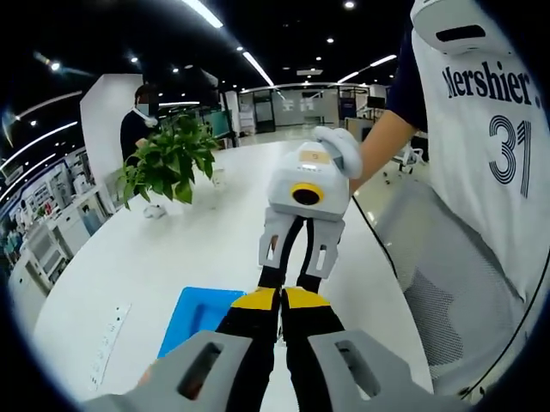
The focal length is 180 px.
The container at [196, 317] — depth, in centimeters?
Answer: 25.9 cm.
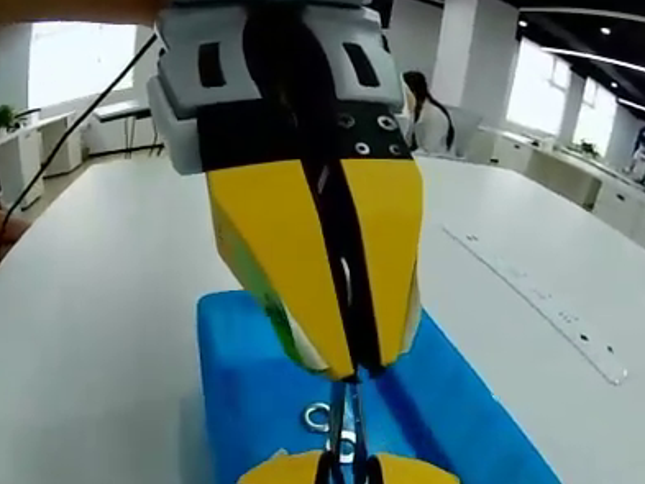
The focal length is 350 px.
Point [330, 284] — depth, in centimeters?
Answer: 6.7 cm.
